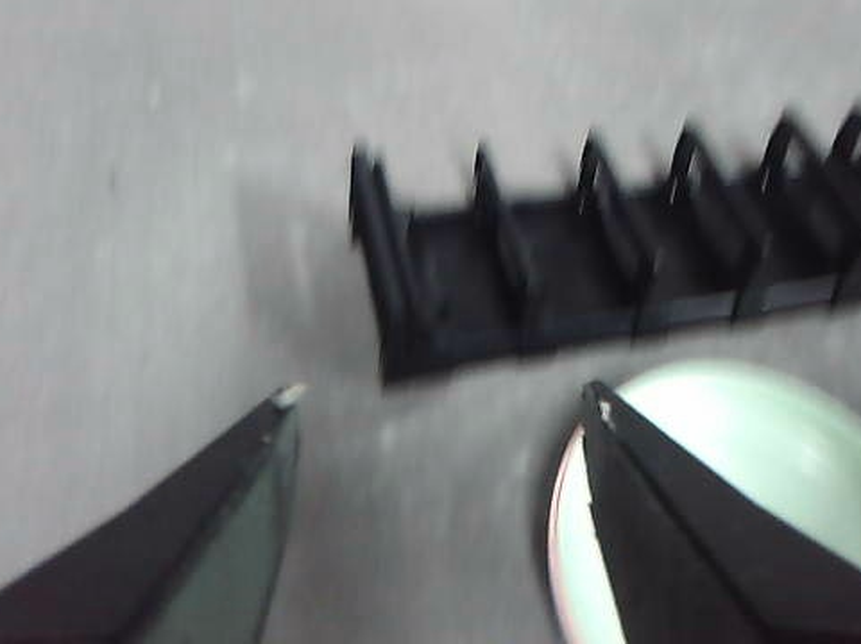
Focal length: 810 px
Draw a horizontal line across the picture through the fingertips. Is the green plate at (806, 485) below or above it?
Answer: below
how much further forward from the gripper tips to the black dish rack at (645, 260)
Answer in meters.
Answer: 0.316 meters
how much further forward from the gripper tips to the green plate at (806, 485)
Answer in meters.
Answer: 0.267 meters
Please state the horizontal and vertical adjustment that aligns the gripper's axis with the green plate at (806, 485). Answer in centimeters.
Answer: right: 20.0 centimeters / down: 22.7 centimeters
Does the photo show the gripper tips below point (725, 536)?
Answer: no
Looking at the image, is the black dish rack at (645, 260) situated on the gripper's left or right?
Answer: right
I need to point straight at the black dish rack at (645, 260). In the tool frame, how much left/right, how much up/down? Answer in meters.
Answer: right: 0.113 meters / down: 0.113 meters
